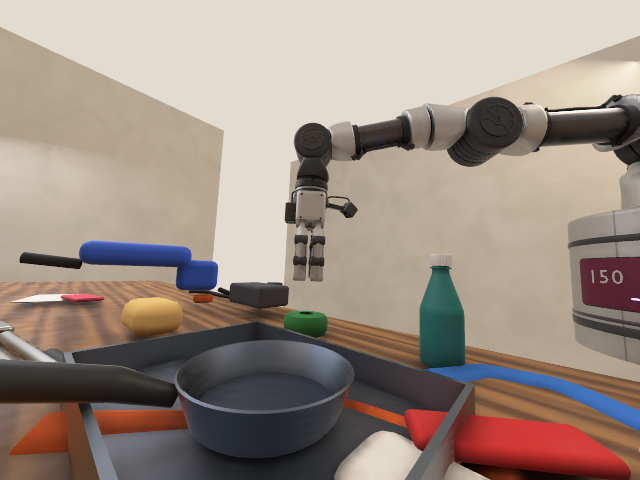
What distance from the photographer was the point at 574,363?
5.840ft

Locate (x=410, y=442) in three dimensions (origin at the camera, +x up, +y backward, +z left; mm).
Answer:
(-132, -161, -59)

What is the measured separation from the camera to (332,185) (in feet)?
11.389

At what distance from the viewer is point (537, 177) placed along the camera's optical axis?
202.7 centimetres

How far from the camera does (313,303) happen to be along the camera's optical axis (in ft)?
11.368

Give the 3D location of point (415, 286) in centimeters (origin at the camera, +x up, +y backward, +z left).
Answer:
(-48.4, -257.3, -99.4)

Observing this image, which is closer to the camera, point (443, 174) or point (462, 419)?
point (462, 419)

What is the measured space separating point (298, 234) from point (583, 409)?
1.229 ft

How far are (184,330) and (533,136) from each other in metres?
0.720

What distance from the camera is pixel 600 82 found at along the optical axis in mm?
1848

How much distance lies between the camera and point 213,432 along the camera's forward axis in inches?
5.91

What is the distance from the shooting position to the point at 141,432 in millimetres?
174

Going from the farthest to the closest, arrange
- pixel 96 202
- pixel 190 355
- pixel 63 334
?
pixel 96 202, pixel 63 334, pixel 190 355

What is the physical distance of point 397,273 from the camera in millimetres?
2715

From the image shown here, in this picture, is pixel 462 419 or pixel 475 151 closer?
pixel 462 419

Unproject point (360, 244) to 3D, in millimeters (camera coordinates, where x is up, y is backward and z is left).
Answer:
(-56, -3066, -502)

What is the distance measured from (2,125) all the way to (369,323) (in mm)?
3637

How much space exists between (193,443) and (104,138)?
10.138 feet

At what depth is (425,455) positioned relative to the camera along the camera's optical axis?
0.123 meters

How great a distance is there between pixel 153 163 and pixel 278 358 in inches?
119.78

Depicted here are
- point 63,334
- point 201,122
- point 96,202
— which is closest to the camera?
point 63,334

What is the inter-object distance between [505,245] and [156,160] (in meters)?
3.483

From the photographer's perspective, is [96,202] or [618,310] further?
[96,202]
